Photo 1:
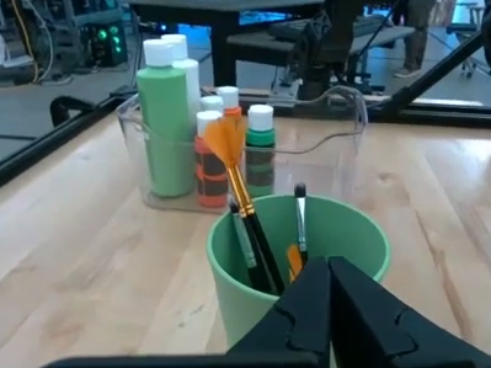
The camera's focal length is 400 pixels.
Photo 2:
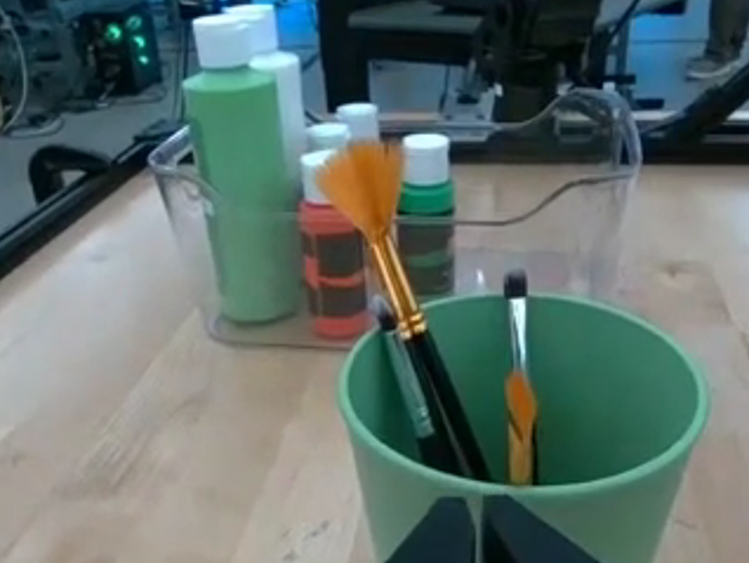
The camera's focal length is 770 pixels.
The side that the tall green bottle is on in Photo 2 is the left.
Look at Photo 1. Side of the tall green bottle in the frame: left.
